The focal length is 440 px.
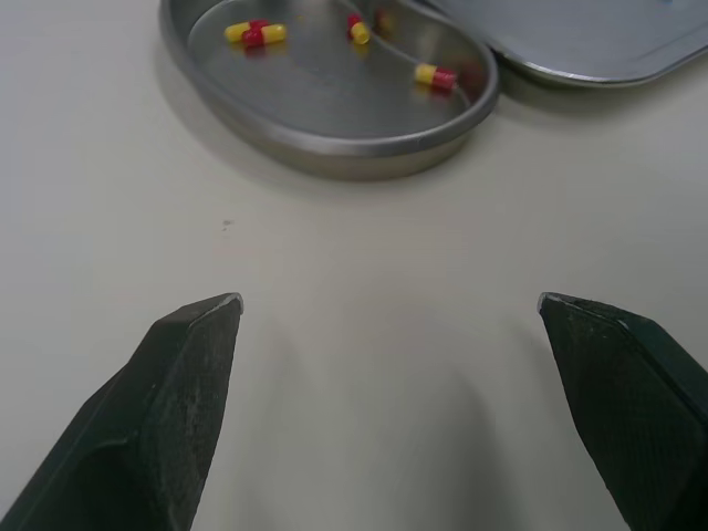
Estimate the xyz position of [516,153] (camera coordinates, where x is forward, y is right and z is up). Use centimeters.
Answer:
(18.1, 6.7, 4.7)

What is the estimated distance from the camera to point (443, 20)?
19.6 centimetres

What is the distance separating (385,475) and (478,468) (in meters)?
0.02

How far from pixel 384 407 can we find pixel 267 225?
0.07 metres

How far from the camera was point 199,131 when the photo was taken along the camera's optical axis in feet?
0.59

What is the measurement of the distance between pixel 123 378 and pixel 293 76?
6.74 inches

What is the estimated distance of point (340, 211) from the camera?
16.0 centimetres

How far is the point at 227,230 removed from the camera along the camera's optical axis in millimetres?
151

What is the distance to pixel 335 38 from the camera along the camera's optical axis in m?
0.22

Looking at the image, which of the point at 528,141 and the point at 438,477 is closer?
the point at 438,477

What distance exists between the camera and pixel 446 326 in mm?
135

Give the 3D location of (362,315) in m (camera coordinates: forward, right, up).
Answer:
(0.136, 0.002, -0.016)

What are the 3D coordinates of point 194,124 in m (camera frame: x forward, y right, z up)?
(0.182, -0.068, 0.059)

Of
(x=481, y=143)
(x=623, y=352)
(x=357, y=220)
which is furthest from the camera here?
(x=481, y=143)

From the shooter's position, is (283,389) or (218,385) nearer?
(218,385)

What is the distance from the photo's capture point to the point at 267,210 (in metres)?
0.16

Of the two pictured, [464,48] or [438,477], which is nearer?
[438,477]

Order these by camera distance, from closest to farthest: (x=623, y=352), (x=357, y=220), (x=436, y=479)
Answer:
1. (x=623, y=352)
2. (x=436, y=479)
3. (x=357, y=220)

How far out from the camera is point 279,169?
0.17m

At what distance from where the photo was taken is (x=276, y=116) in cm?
18.3

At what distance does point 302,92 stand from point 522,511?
0.575 feet

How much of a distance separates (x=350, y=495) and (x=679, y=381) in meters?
0.08

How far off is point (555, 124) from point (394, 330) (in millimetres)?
127
